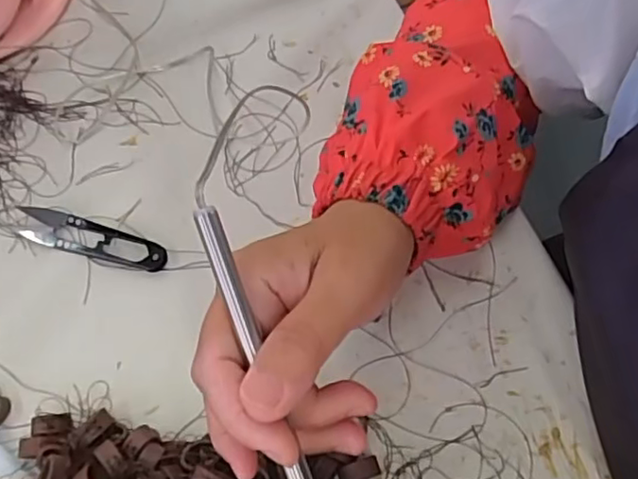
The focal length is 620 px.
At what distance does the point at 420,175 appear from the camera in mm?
290

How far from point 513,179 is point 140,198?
0.226 meters

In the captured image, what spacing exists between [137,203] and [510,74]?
0.775 ft

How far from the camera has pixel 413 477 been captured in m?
0.321

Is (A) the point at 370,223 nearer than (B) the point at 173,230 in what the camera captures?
Yes

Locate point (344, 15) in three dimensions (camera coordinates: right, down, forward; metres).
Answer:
(0.018, -0.159, 0.435)

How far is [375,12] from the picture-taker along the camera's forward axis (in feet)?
1.416

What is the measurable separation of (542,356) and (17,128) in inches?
14.17

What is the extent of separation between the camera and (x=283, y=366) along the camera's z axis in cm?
21.8

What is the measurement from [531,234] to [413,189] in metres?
0.108

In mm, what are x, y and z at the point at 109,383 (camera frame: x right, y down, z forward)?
(-119, 81, 354)

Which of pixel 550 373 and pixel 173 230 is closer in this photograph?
pixel 550 373

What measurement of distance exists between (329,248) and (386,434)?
13.4 centimetres

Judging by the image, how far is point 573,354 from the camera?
335mm

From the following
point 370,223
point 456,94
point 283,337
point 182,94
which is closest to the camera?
point 283,337

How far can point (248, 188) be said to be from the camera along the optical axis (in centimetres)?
39.5

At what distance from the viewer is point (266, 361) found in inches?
8.70

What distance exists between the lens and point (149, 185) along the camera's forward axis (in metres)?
0.395

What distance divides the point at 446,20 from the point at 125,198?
22.3 centimetres

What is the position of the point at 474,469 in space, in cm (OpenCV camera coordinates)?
(7.9, 11.6, 32.1)

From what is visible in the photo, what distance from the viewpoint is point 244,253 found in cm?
24.3

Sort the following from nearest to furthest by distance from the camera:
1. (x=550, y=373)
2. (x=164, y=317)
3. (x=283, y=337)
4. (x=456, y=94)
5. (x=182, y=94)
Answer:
(x=283, y=337), (x=456, y=94), (x=550, y=373), (x=164, y=317), (x=182, y=94)

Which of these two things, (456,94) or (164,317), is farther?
(164,317)
